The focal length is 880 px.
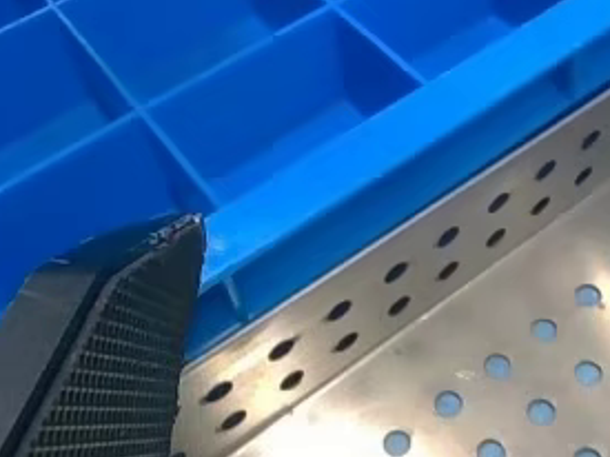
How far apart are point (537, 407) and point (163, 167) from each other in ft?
0.36

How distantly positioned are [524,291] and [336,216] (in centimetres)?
7.1

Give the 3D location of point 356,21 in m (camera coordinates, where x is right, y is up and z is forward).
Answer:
(0.014, 0.055, 0.230)

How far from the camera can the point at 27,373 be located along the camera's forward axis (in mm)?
69

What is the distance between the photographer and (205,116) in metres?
0.23

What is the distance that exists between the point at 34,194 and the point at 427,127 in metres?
0.10

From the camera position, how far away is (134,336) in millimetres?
83

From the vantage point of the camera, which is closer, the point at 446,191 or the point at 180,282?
the point at 180,282

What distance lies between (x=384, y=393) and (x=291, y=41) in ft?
0.31

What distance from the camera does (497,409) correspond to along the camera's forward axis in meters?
0.21

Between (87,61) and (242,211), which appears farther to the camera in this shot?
(87,61)

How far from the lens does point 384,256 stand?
0.20 meters

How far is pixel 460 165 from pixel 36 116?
13.2cm

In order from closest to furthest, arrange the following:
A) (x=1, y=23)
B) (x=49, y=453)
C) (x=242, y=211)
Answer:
(x=49, y=453) → (x=242, y=211) → (x=1, y=23)

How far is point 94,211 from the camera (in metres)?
0.23

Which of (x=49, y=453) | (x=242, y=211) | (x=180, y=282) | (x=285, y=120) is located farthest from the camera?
(x=285, y=120)

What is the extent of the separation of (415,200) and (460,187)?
0.040 feet

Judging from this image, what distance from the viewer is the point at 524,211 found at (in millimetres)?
223

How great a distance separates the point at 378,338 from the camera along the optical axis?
0.723 ft

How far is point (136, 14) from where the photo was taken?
0.26 meters

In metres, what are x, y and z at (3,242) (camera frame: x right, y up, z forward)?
(-0.072, -0.003, 0.219)

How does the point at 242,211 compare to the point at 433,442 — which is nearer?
the point at 242,211

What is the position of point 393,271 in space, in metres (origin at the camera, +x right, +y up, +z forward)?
(0.021, -0.010, 0.203)
